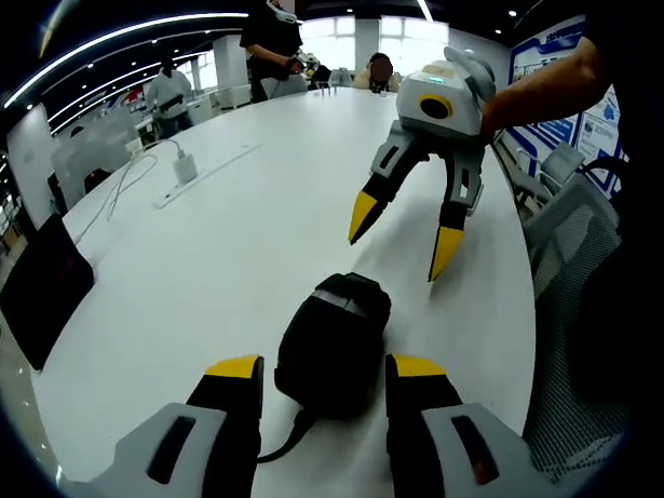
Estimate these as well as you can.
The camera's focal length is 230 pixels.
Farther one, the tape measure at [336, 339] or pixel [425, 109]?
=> pixel [425, 109]
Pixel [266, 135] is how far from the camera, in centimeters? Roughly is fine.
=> 58
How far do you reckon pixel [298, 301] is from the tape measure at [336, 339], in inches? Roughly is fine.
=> 5
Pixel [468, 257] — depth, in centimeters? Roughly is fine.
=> 25
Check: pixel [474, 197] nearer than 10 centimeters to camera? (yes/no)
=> No.
